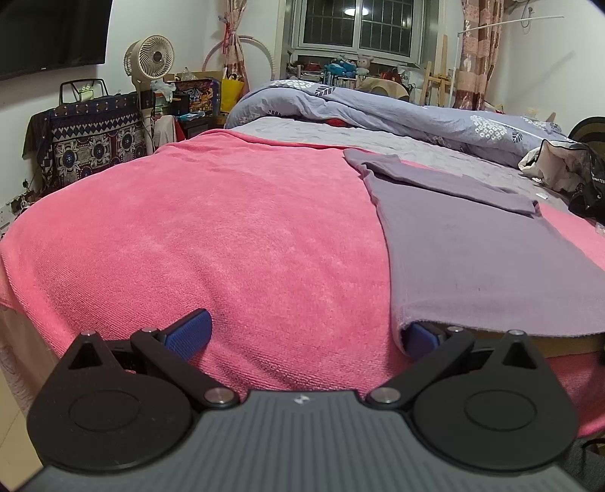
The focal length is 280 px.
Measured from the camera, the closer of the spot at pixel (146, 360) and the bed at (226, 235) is the spot at pixel (146, 360).
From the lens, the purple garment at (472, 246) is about 252 millimetres away.
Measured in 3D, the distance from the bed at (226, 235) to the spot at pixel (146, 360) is 152 millimetres.
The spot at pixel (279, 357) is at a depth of 136 millimetres.
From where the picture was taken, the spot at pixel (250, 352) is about 137 millimetres away.
